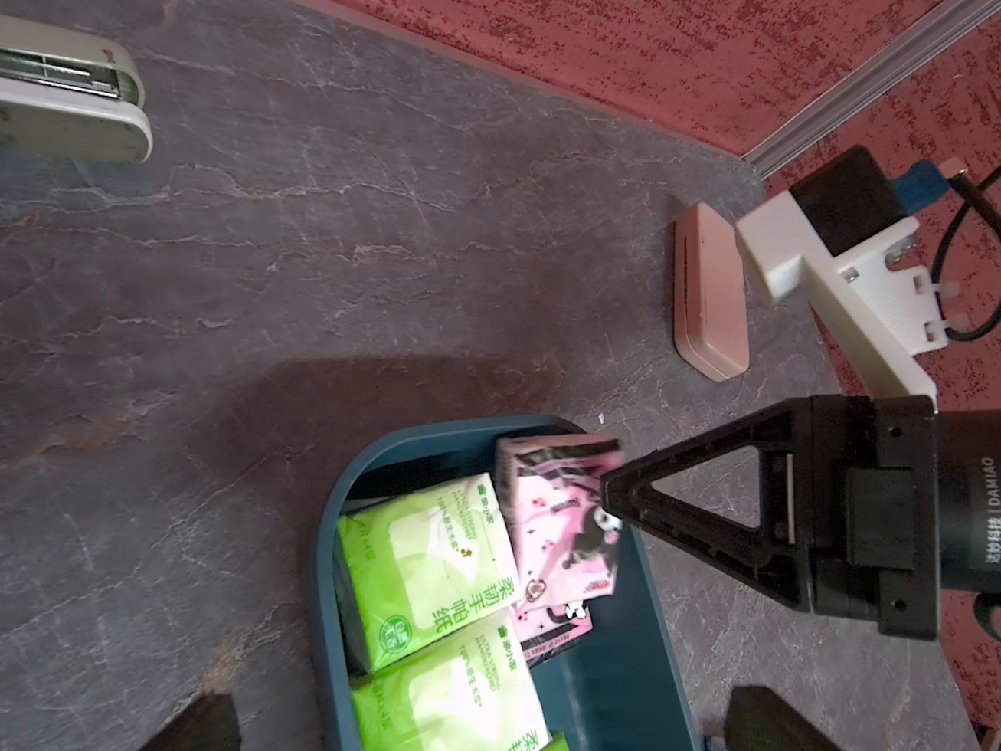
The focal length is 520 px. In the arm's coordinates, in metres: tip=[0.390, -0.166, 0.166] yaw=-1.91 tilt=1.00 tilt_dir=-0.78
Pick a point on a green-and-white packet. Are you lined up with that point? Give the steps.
Green-and-white packet: pixel (451, 722)
Spot straight below the gripper: (328, 691)
Error right in the picture: about 0.049 m
Error up in the picture: about -0.011 m
Picture right, in the arm's axes = (cos(yaw), sin(yaw)) = (cos(-1.91), sin(-1.91)) = (-0.333, -0.943)
Picture up, in the arm's axes = (-sin(yaw), cos(yaw)) = (0.943, -0.333)
Move = error right * picture right + error up * picture up = 0.049 * (-0.333, -0.943) + (-0.011) * (0.943, -0.333) = (-0.027, -0.043) m
Goal = tip + move = (0.390, -0.166) + (-0.027, -0.043) = (0.363, -0.209) m
Distance to move = sqrt((-0.027)^2 + (-0.043)^2) = 0.051 m
Lined up (within 0.02 m)? 0.051 >= 0.02, so no
